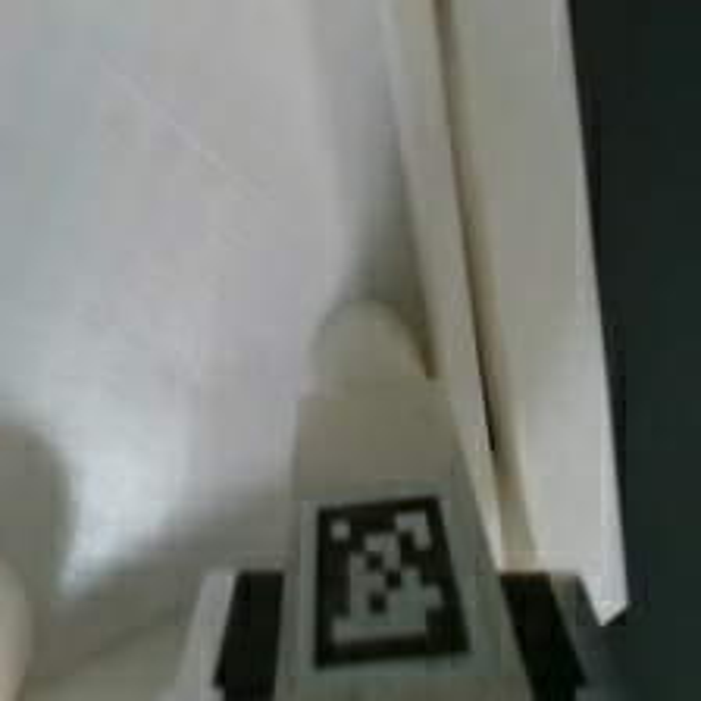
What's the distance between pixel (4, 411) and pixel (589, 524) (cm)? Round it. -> Approximately 15 cm
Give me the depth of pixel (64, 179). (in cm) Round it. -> Approximately 11 cm
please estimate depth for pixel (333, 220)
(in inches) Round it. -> Approximately 5 in
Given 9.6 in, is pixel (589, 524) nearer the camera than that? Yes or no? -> Yes
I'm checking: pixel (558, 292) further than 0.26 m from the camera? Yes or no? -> No
